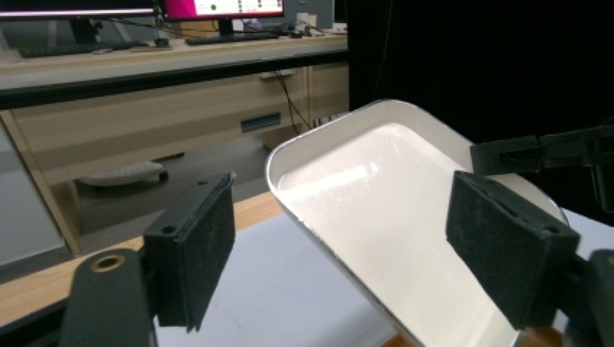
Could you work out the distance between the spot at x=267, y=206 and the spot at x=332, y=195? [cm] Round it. 29 centimeters
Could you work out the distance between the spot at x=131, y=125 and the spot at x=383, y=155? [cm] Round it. 123 centimeters
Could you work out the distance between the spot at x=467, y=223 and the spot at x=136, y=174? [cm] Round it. 185 centimeters
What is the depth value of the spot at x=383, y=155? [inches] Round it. 9 inches
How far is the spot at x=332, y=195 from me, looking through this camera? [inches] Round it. 8 inches
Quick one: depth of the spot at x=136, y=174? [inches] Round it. 66 inches
